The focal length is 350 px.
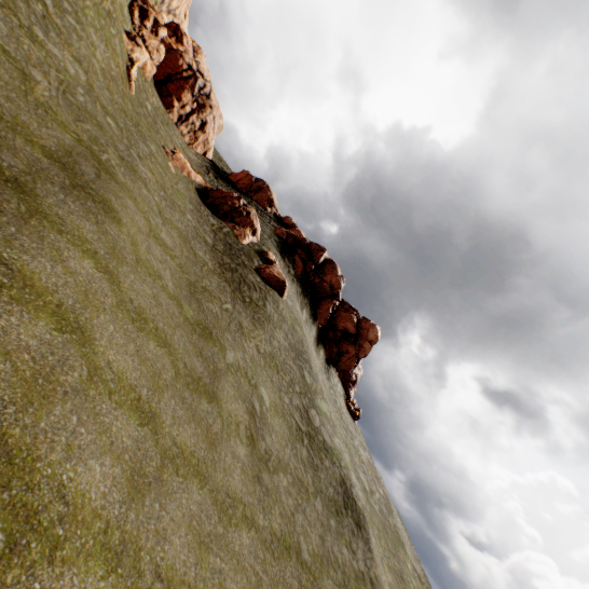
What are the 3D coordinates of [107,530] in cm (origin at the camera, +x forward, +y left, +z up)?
(582, 337, -424)

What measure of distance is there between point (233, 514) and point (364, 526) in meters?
12.4

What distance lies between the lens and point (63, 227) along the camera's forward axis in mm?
8739

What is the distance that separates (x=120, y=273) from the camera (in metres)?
10.6

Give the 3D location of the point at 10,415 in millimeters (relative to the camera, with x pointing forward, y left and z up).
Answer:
(4908, 4318, -1843)

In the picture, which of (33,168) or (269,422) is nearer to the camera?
(33,168)

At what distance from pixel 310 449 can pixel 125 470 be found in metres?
14.4

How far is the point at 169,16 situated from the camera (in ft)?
182

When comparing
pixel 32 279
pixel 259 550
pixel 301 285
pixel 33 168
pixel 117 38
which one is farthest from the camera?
pixel 301 285

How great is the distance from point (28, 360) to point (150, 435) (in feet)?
12.2

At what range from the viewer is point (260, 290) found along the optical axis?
78.5 feet

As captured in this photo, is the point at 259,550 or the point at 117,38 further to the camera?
the point at 117,38

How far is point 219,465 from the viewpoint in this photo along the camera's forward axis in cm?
1104

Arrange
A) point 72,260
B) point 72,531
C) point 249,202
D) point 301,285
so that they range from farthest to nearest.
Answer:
point 249,202 > point 301,285 > point 72,260 > point 72,531

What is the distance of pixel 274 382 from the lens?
19.8 metres

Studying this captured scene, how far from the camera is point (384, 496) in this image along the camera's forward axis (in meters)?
33.5

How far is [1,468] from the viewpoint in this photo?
447 cm

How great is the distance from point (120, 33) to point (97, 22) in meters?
3.03

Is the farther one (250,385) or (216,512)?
(250,385)

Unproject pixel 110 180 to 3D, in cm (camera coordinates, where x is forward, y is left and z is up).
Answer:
(1341, 727, 446)

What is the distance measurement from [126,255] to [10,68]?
286 inches

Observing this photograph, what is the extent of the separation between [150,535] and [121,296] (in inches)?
246

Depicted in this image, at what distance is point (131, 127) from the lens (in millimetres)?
20558
